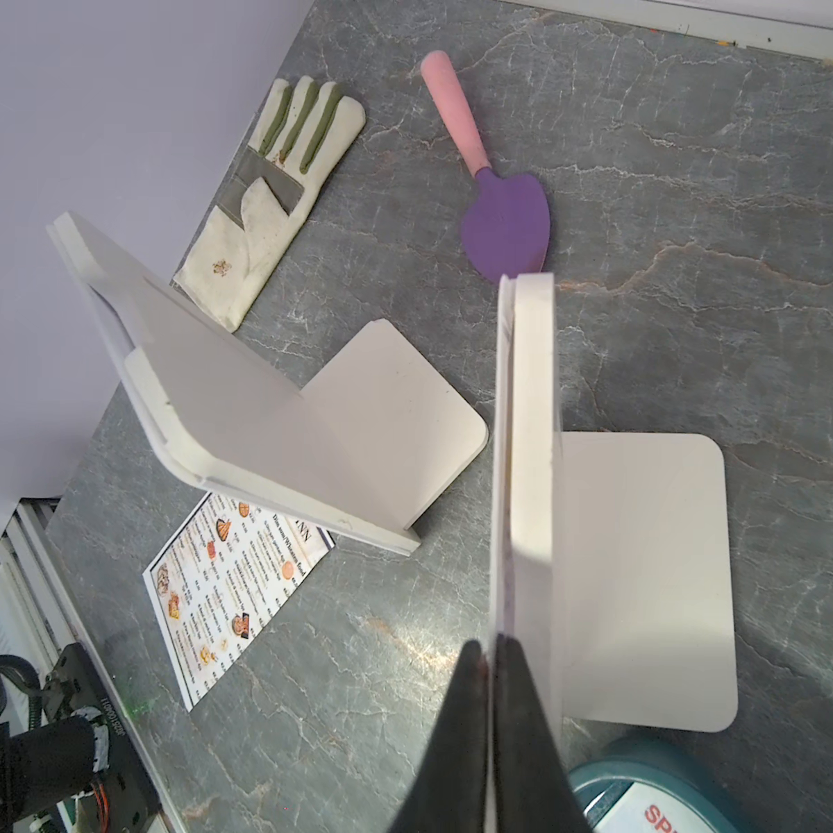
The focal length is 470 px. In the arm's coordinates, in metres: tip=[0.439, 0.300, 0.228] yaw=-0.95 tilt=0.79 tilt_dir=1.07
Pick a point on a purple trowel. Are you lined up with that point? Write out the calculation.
Purple trowel: at (507, 221)
Going straight down, the gripper lands at: (624, 574)
Error right in the image ~ -0.072 m
Error up in the image ~ 0.237 m
Image right, in the arm's axes = (cos(yaw), sin(yaw)) = (cos(-0.95), sin(-0.95)) = (0.582, -0.813)
Image up, in the arm's axes = (-sin(yaw), cos(yaw)) = (0.813, 0.582)
Move = error right * image right + error up * image up = -0.072 * (0.582, -0.813) + 0.237 * (0.813, 0.582) = (0.151, 0.196) m
New position = tip + move = (0.439, 0.300) + (0.151, 0.196) = (0.590, 0.496) m
Length of the move = sqrt(0.151**2 + 0.196**2) = 0.247 m
Lined up (within 0.02 m)? 0.247 >= 0.02, so no
